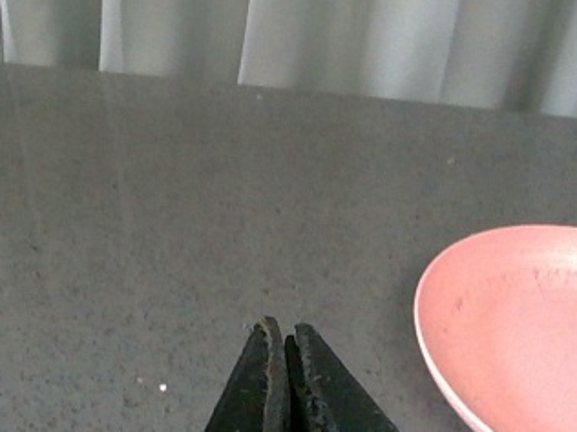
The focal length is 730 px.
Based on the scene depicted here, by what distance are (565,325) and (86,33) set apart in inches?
21.92

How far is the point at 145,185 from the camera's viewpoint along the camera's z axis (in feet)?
1.911

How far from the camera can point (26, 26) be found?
739 millimetres

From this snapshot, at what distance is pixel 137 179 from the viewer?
0.590 meters

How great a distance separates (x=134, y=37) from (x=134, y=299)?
36.4cm

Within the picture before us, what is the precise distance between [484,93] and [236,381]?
0.697m

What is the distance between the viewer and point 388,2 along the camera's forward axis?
2.284 ft

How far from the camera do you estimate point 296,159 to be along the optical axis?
633 mm

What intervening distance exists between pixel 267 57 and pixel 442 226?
0.278m

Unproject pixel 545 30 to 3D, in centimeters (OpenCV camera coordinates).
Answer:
(24.1, -17.7, 71.1)

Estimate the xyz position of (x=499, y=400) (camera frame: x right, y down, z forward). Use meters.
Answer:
(0.113, 0.099, 0.409)

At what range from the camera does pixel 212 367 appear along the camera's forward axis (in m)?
0.418

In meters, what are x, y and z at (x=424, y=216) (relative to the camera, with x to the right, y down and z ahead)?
(0.102, 0.000, 0.567)

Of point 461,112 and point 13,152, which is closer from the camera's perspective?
point 13,152

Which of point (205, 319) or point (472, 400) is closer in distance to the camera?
point (472, 400)

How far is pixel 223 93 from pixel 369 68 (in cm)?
15.0

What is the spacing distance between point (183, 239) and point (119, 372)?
0.136 m

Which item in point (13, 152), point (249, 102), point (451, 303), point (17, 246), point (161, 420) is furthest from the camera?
point (249, 102)

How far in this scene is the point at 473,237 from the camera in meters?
0.496

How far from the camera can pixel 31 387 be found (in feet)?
1.290

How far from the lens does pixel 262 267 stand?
0.500 metres

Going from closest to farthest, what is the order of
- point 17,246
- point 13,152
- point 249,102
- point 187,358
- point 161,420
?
point 161,420
point 187,358
point 17,246
point 13,152
point 249,102

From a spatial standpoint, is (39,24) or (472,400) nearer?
(472,400)
